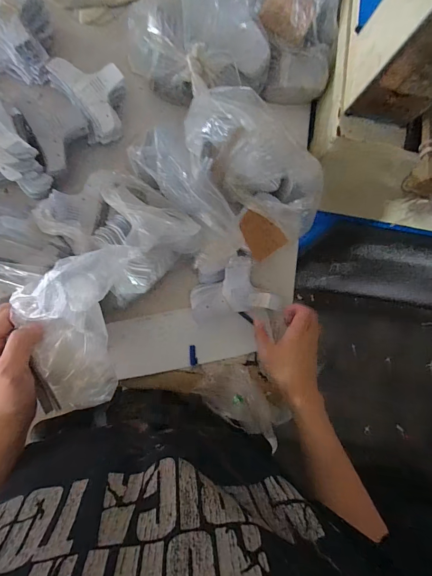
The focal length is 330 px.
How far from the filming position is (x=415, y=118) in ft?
1.747

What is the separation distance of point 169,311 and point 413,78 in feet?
1.627

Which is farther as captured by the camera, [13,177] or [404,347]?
[404,347]

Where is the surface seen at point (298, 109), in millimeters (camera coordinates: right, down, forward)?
(161, -349, 644)

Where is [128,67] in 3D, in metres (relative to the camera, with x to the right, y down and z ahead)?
(-0.167, -0.421, 0.626)

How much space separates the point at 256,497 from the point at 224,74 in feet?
1.991

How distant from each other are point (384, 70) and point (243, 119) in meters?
0.195

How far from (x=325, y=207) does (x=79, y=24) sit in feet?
2.565

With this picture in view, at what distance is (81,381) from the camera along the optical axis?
0.362m

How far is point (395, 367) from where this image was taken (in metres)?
1.529

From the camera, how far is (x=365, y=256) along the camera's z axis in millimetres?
1092

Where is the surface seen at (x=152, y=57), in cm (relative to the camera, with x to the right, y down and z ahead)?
(-10.8, -39.5, 56.1)

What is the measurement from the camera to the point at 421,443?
59.10 inches

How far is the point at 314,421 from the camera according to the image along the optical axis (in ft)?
1.432

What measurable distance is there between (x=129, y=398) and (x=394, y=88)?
0.590 m

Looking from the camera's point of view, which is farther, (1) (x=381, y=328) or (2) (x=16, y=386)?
(1) (x=381, y=328)

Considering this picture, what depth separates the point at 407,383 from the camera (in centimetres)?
151.4

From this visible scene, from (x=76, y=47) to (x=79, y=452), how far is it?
68.7 centimetres

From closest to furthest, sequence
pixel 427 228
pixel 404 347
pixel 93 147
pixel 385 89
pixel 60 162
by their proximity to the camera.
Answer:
pixel 385 89, pixel 60 162, pixel 93 147, pixel 427 228, pixel 404 347

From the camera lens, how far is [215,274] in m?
0.549

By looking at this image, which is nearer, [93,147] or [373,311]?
[93,147]

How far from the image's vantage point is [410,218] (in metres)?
0.717

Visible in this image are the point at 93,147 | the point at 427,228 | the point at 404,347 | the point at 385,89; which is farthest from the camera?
the point at 404,347
